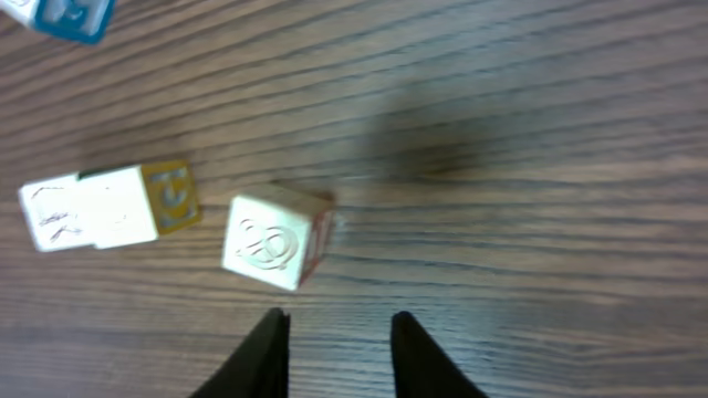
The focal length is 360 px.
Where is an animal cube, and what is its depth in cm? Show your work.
Location: (138, 198)
Edges: (133, 166), (146, 241)
Size in pixels = sqrt((146 - 133)^2 + (241 - 166)^2) = 76 px
Real size: about 2.9 cm
Distance = focal length * real size / size in pixels = 360 * 2.9 / 76 = 13.7 cm
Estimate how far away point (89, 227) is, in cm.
14.4
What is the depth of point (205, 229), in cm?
16.8
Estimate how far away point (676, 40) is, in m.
0.118
